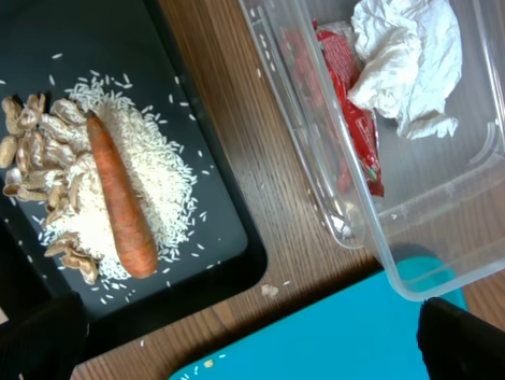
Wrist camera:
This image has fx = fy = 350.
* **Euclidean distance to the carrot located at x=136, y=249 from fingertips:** 18.3 cm.
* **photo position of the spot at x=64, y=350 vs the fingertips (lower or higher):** Lower.
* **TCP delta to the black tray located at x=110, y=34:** 10.2 cm to the left, 6.1 cm up, 19.7 cm forward.
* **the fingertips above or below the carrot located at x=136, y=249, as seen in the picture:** Below.
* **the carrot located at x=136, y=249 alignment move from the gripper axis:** 8.6 cm to the left, 8.1 cm down.
